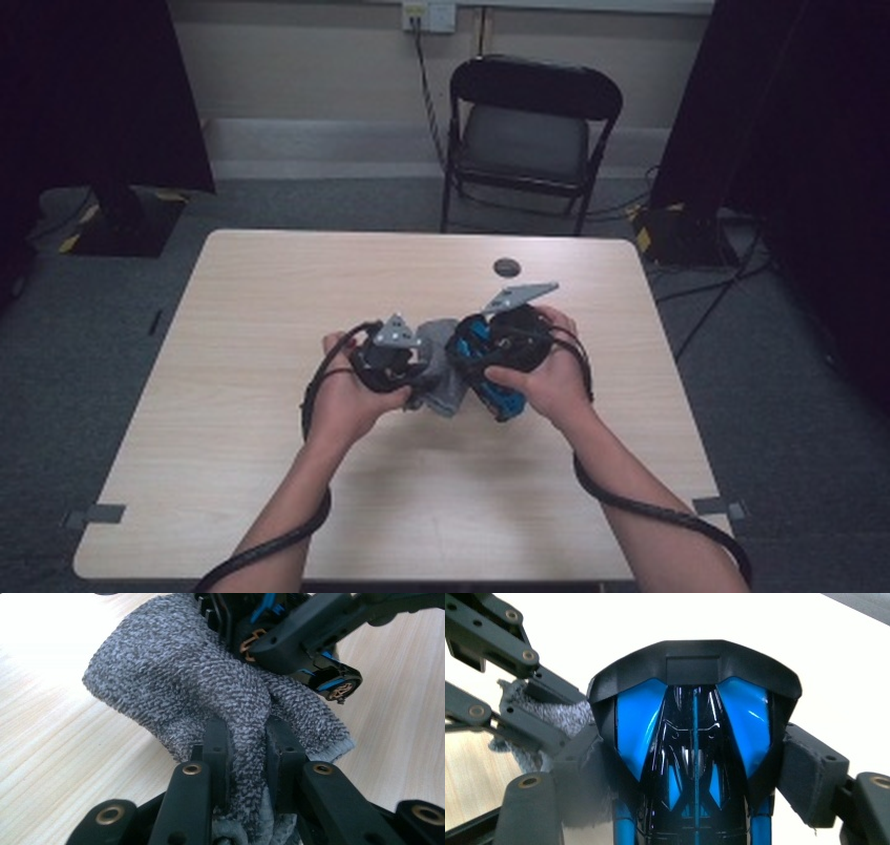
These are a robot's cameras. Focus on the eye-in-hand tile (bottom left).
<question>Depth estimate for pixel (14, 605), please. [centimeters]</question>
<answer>27.7</answer>
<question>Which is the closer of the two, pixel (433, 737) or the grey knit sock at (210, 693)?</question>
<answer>grey knit sock at (210, 693)</answer>
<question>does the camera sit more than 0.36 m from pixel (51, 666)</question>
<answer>no</answer>
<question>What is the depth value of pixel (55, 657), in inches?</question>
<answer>9.4</answer>
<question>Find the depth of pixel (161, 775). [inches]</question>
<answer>7.1</answer>
